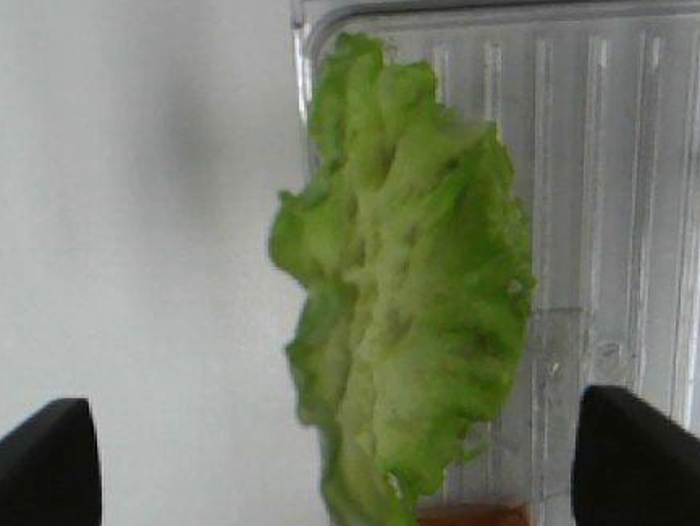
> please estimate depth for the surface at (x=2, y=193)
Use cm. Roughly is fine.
about 18 cm
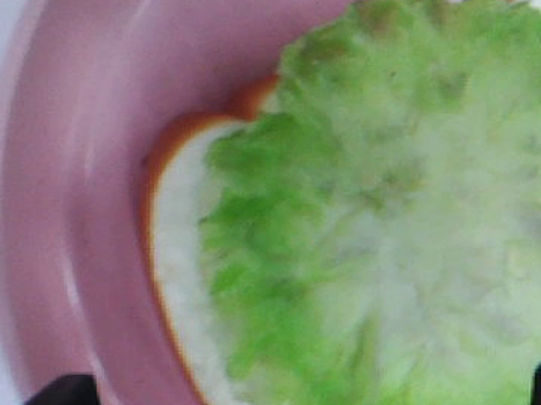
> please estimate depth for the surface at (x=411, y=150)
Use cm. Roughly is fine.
about 16 cm
